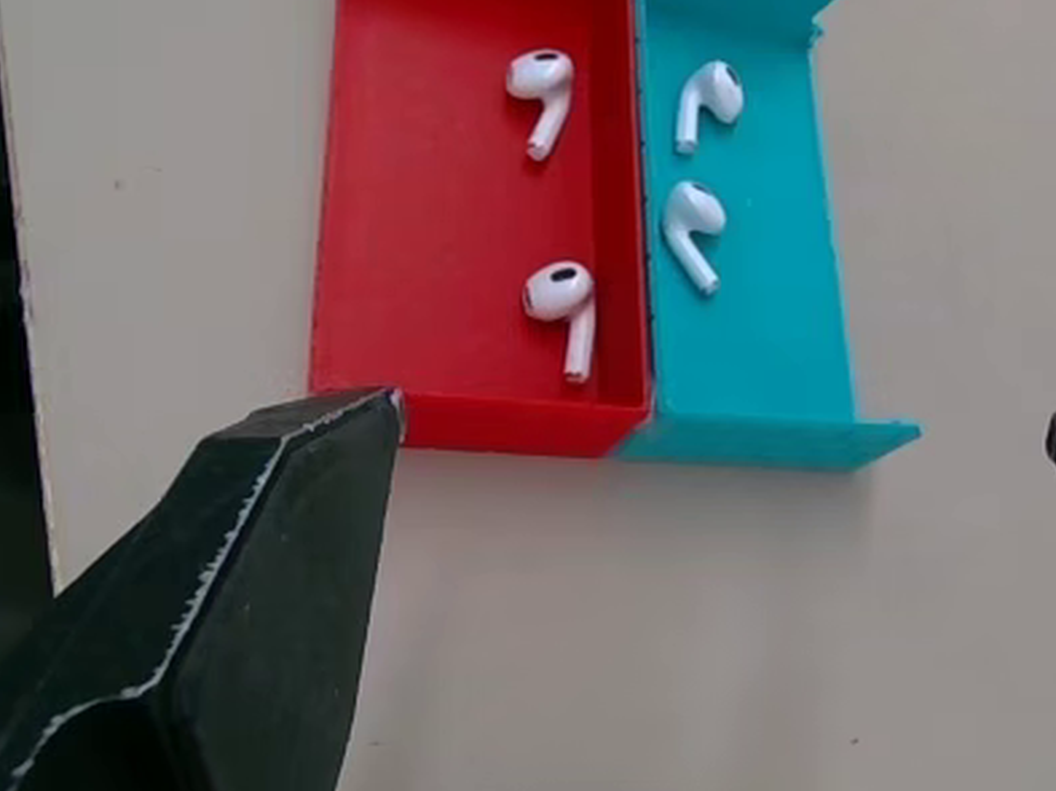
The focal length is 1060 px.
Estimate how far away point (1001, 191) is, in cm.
35.7
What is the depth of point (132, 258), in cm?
24.2
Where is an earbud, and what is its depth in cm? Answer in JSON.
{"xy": [537, 76], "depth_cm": 28.4}
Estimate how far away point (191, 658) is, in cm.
5.9
